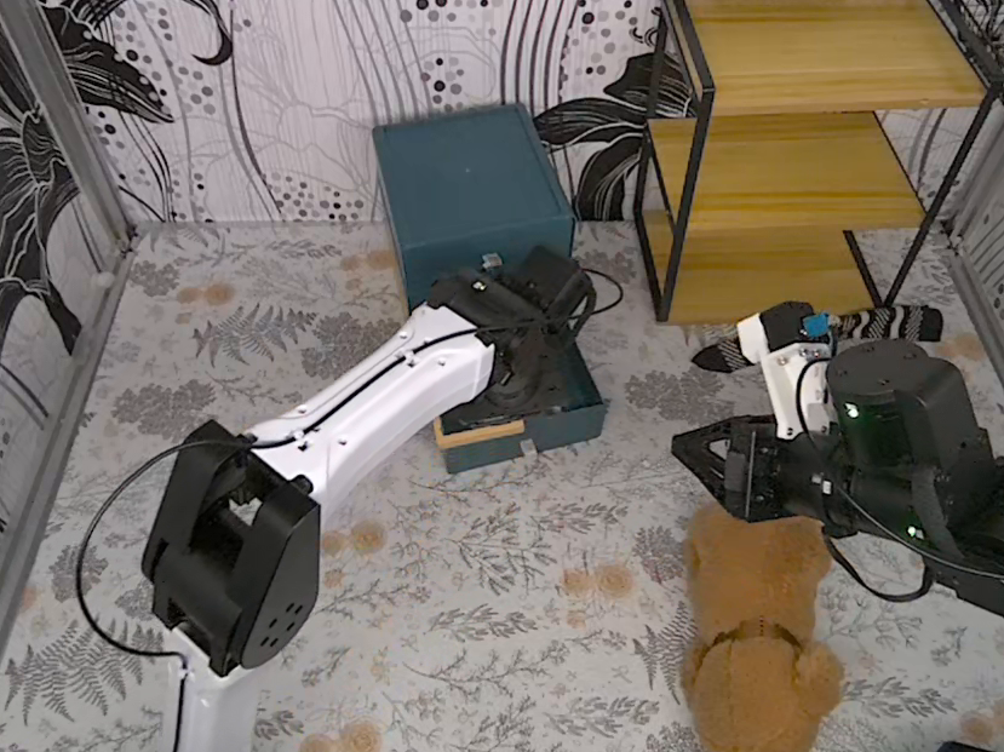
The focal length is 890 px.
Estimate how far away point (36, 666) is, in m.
0.864
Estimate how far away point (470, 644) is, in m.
0.875
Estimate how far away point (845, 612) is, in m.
0.888
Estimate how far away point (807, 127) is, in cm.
111.4
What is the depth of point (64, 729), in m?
0.829
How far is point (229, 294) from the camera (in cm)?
116.2
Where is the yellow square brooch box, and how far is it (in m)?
(453, 430), 0.897 m
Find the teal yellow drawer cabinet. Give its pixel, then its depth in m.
(458, 200), 0.957 m
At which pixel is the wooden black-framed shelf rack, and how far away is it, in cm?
(750, 194), 100.4 cm
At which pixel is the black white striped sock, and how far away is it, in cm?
(912, 322), 110.3 cm
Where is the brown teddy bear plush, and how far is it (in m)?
(759, 679), 0.756 m
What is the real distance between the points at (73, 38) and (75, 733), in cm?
75.3
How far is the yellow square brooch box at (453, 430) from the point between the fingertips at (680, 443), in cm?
28.3
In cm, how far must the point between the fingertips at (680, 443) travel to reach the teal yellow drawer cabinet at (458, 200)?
39.6
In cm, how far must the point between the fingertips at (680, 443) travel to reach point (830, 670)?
25.0
